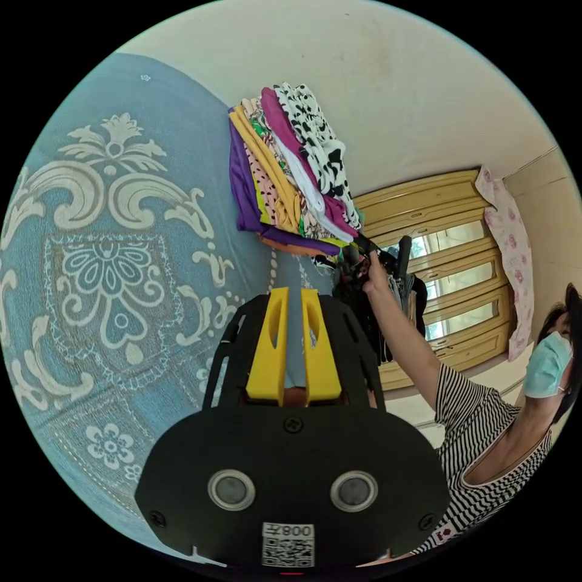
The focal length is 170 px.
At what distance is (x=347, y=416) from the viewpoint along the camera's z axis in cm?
4.8

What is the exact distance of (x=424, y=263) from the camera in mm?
1193

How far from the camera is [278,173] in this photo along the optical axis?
218 millimetres

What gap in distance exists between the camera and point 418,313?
638 millimetres

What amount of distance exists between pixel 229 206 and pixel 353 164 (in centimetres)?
99.1

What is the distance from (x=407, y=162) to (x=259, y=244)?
132.0 cm

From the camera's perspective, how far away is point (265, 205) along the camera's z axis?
22.7 centimetres

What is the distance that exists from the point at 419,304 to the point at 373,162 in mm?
885

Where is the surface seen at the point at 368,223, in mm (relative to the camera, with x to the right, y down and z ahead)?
(639, -621, 1303)

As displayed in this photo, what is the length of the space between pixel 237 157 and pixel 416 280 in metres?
0.787

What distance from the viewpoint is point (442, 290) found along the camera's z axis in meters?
1.173

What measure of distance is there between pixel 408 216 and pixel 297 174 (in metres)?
1.416

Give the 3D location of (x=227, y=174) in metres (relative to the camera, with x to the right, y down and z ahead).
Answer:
(-0.099, -0.180, 0.205)

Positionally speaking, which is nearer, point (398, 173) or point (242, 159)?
point (242, 159)

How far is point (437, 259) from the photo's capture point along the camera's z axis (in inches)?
44.58

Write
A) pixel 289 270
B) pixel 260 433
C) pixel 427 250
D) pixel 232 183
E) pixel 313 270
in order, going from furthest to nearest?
1. pixel 427 250
2. pixel 313 270
3. pixel 289 270
4. pixel 232 183
5. pixel 260 433

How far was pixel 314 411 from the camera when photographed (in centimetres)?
5.1

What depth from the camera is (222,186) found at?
0.633 ft

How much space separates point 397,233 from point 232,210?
144.3 centimetres

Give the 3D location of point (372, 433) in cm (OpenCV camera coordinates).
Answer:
(2.7, 4.7, 4.2)

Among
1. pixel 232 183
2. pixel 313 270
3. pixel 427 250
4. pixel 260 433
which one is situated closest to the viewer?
pixel 260 433

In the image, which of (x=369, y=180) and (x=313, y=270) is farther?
(x=369, y=180)

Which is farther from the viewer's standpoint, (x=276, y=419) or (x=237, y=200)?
(x=237, y=200)
